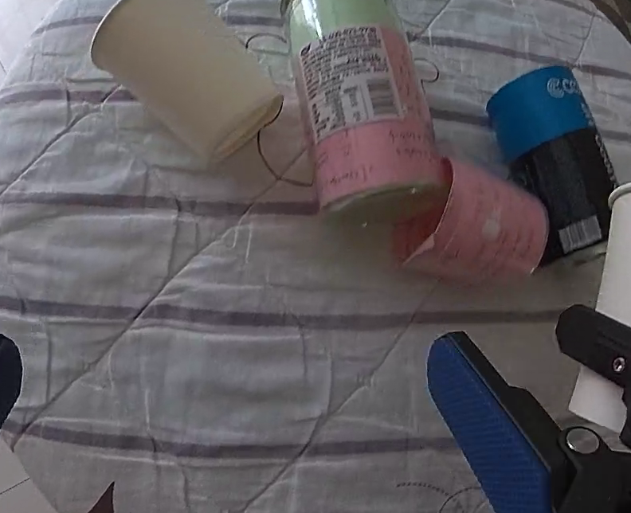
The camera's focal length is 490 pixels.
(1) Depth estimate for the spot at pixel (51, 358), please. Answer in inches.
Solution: 8.7 inches
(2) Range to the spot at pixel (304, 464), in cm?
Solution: 23.5 centimetres
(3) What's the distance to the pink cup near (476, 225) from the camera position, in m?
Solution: 0.220 metres
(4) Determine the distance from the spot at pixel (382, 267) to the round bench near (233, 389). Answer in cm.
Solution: 10.1 centimetres
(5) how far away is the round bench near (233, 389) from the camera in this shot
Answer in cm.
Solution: 23.6 centimetres
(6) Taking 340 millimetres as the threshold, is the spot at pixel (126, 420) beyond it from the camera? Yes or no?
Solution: no
